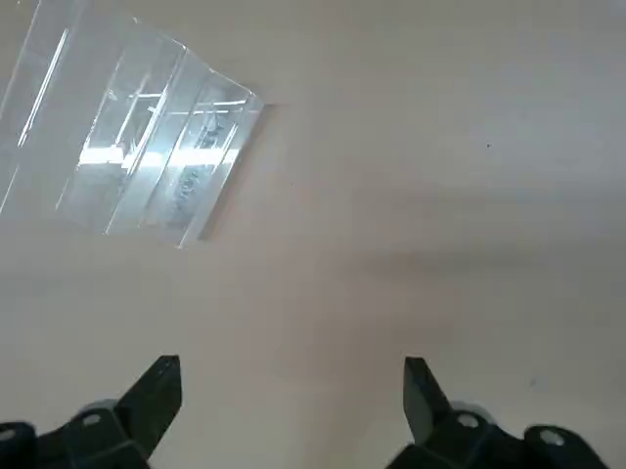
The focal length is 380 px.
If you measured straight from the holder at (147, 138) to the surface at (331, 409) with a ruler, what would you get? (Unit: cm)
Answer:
51.1
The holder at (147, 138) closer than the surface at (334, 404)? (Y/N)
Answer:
Y
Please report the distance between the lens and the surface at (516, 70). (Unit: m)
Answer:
0.544
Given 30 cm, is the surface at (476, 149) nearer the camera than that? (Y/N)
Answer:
N
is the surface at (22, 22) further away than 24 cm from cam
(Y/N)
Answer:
Y
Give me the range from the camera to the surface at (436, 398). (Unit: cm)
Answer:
11.2
